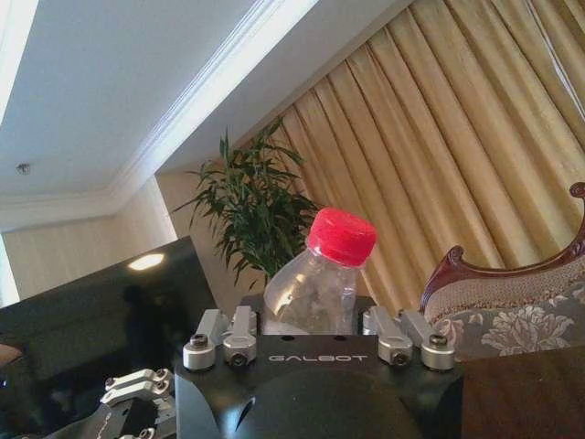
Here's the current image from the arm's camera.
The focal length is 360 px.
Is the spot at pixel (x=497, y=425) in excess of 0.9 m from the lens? No
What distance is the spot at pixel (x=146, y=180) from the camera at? 2.94 m
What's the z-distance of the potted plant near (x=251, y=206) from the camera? 2.28 m
